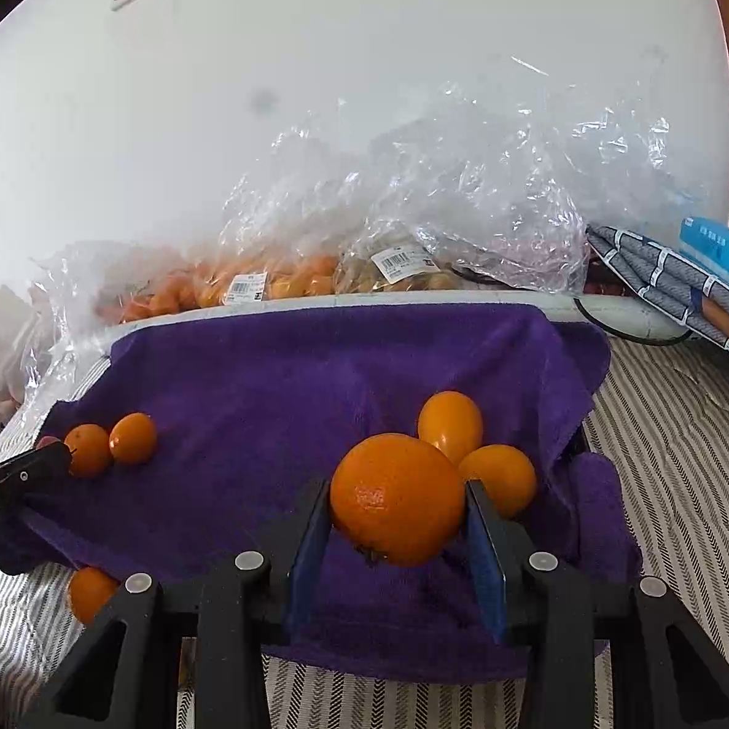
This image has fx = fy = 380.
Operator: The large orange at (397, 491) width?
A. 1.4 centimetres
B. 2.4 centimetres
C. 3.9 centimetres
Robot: C
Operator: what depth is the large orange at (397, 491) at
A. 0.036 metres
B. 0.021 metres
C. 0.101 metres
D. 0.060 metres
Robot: C
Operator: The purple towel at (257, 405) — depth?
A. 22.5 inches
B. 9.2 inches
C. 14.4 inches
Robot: B
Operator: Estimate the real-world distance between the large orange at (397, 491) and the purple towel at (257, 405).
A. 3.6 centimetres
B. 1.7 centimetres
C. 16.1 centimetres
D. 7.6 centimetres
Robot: C
